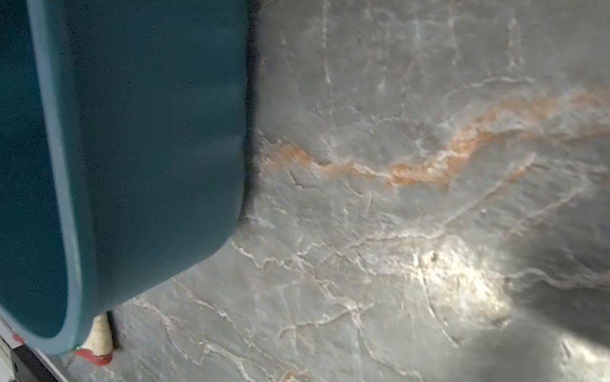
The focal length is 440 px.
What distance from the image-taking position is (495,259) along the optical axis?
110 mm

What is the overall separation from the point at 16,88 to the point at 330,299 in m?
0.168

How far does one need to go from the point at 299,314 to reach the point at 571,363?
0.097 meters

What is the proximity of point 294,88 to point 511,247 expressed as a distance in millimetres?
82

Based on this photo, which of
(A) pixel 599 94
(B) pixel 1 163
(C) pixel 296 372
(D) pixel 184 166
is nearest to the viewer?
(A) pixel 599 94

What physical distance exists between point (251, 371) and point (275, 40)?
5.19 inches

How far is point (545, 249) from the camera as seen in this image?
0.329 ft

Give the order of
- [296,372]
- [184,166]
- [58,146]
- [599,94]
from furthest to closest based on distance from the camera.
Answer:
1. [296,372]
2. [184,166]
3. [58,146]
4. [599,94]

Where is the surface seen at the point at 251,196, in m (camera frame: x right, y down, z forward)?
(-0.019, 0.002, 0.173)

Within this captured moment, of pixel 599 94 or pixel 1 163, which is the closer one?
pixel 599 94

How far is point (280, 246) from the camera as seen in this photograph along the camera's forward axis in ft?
0.553

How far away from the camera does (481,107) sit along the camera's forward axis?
105 millimetres

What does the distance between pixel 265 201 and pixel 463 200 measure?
0.259 ft

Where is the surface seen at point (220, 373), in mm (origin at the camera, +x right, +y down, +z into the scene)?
(-39, 83, 220)

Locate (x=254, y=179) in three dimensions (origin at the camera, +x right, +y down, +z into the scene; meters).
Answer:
(-0.017, -0.004, 0.170)

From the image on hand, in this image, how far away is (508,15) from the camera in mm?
97

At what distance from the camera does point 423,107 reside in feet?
0.382

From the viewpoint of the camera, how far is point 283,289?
173 millimetres

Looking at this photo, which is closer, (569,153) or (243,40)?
(569,153)

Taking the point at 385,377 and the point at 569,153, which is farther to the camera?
the point at 385,377

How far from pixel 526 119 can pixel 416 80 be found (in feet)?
0.101

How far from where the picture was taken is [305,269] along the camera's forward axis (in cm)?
16.2

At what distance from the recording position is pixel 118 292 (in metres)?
0.134
